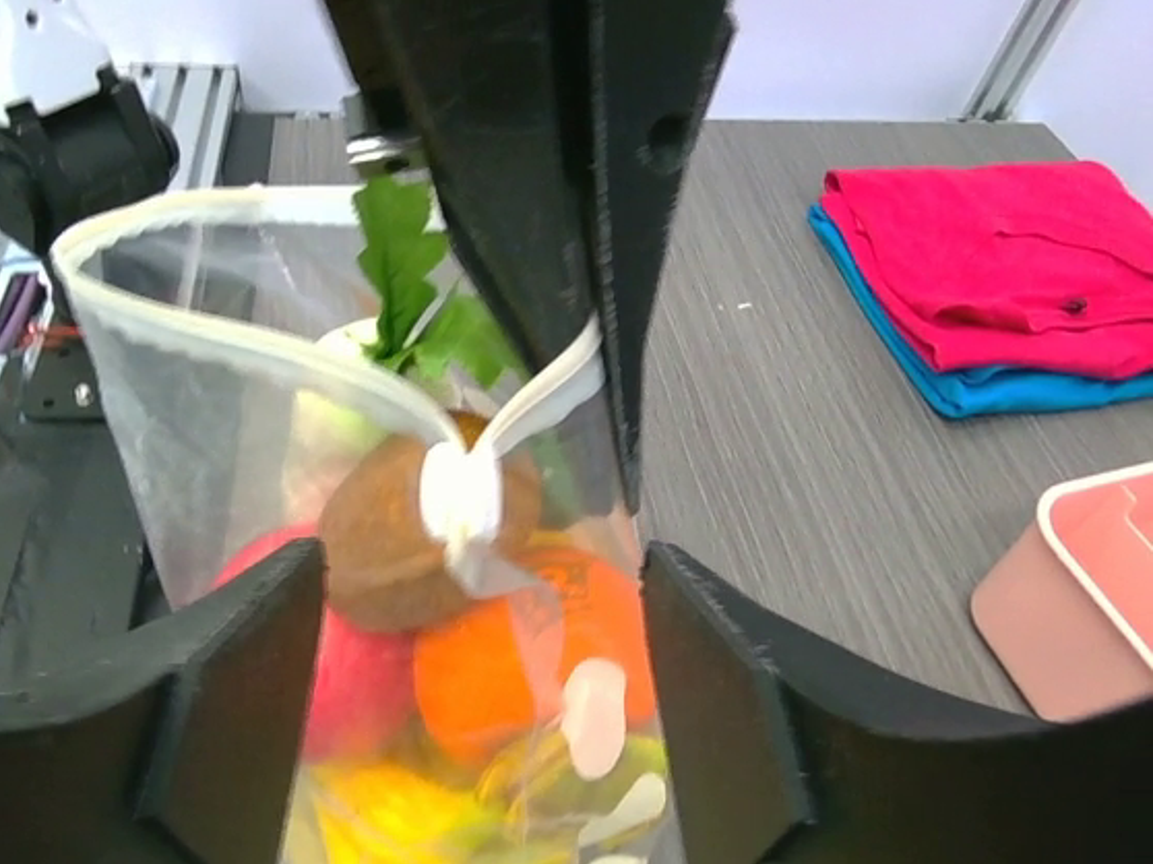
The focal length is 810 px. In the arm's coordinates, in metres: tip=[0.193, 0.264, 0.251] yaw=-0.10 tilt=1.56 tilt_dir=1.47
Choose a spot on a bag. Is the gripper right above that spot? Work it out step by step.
Bag: at (480, 792)
Where the gripper would land: (479, 563)
Gap right in the image ≈ 0.009 m
Gap up in the image ≈ -0.006 m
Image right, in the arm's axes = (cos(yaw), sin(yaw)) = (cos(-0.10), sin(-0.10)) = (0.995, -0.100)
Image up, in the arm's axes = (-sin(yaw), cos(yaw)) = (0.100, 0.995)
Move = gap right * image right + gap up * image up = 0.009 * (0.995, -0.100) + (-0.006) * (0.100, 0.995) = (0.008, -0.007) m
Target = tip + move = (0.193, 0.264) + (0.008, -0.007) = (0.201, 0.257) m
Distance to move = sqrt(0.008^2 + (-0.007)^2) = 0.011 m
Lined up (within 0.02 m)? 0.011 < 0.02, so yes
